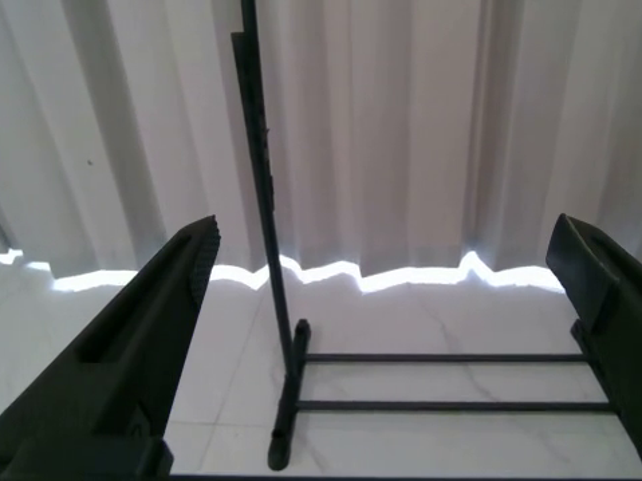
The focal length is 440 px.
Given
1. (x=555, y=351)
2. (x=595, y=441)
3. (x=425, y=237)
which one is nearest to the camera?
(x=595, y=441)

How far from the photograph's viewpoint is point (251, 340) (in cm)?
112.5

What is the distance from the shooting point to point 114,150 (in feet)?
3.885

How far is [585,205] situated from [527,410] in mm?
572

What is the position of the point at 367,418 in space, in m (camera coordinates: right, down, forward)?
(0.101, 0.380, 0.930)

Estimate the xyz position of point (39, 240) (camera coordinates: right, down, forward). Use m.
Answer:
(-0.798, 0.000, 1.294)

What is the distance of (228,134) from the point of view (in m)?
1.129

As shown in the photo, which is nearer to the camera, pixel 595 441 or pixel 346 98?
pixel 595 441

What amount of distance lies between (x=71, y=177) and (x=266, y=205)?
0.751 m

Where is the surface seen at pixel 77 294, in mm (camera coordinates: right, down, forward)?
(-685, 151, 1278)

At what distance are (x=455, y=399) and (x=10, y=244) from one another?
4.495ft

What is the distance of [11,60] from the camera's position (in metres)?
1.069

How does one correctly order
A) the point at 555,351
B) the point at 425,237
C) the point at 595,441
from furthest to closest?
1. the point at 425,237
2. the point at 555,351
3. the point at 595,441

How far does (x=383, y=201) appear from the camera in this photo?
121.1 centimetres

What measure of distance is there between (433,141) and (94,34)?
0.846 meters

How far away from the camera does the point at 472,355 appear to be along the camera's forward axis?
41.49 inches

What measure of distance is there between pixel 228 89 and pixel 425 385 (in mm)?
847

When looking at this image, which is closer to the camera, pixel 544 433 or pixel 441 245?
pixel 544 433

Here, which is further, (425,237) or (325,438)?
(425,237)

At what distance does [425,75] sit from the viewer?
103.9 centimetres

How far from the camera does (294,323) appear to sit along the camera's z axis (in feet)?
3.905

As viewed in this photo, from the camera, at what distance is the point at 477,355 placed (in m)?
1.052

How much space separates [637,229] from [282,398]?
1.055 m
